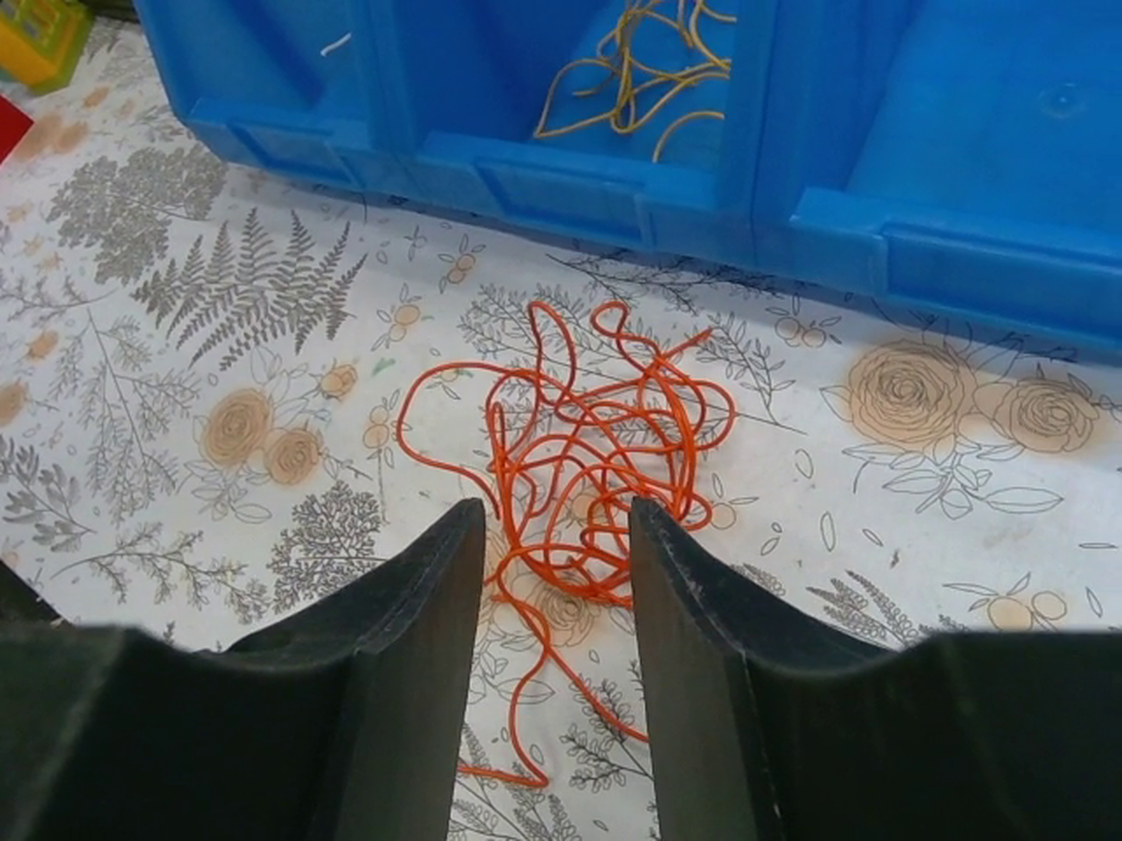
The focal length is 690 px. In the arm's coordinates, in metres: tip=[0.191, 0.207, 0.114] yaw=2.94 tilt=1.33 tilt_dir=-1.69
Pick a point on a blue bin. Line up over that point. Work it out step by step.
Blue bin: pixel (917, 153)
Going straight down, the gripper lands at: (652, 605)
Gap right in the picture ≈ 0.116 m
Gap up in the picture ≈ 0.166 m
Picture right, in the arm's axes = (cos(yaw), sin(yaw)) = (cos(2.94), sin(2.94)) = (-0.980, 0.200)
Picture up, in the arm's axes = (-sin(yaw), cos(yaw)) = (-0.200, -0.980)
Move = gap right · picture right + gap up · picture up = 0.116 · (-0.980, 0.200) + 0.166 · (-0.200, -0.980) = (-0.147, -0.139) m
Target = tip + move = (0.191, 0.207) + (-0.147, -0.139) = (0.044, 0.068) m
Distance to move = √((-0.147)² + (-0.139)²) = 0.202 m
Lined up already (within 0.02 m)? 0.202 ≥ 0.02, so no
